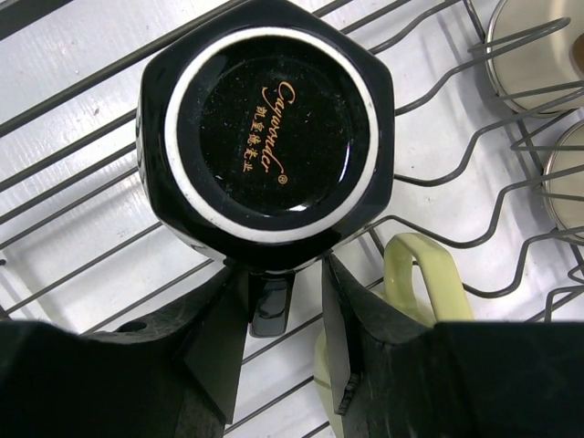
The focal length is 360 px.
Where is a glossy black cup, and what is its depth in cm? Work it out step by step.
Position in the image: (265, 130)
Edge pixels: (173, 231), (381, 63)
Apparent size = sqrt((381 - 173)^2 + (231 - 63)^2) = 267 px
Real size: about 6.3 cm
Distance = focal length * real size / apparent size = 360 * 6.3 / 267 = 8.5 cm
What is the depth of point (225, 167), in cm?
8.2
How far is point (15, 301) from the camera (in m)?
0.203
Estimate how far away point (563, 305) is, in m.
0.251
